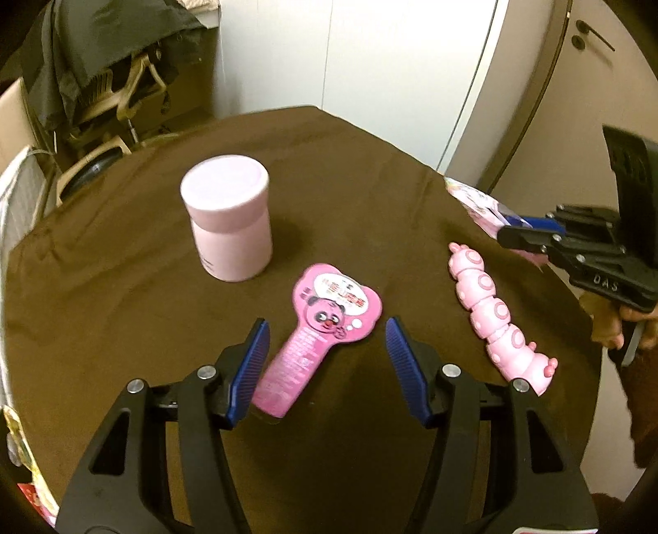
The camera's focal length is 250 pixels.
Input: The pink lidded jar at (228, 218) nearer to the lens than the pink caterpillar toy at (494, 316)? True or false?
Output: true
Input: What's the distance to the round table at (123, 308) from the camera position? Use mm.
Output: approx. 131 millimeters
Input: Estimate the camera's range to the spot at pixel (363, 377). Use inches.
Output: approx. 5.3 inches
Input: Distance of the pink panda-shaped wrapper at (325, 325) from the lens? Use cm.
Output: approx. 13.3 centimeters
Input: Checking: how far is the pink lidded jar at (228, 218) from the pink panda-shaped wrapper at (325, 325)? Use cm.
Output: approx. 7.5 centimeters
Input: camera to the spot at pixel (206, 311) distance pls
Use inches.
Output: approx. 5.7 inches
